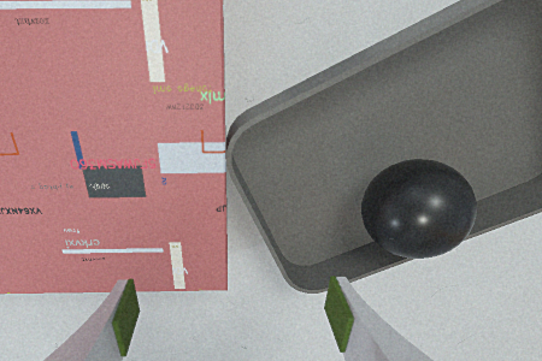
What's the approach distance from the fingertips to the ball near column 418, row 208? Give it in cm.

roughly 1.6 cm

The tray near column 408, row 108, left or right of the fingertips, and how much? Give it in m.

right by 0.078 m

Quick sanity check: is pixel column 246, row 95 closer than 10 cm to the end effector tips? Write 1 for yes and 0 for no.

1

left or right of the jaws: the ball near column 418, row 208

right

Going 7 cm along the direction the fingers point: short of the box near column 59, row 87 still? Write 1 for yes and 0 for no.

0

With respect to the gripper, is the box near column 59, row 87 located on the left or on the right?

left

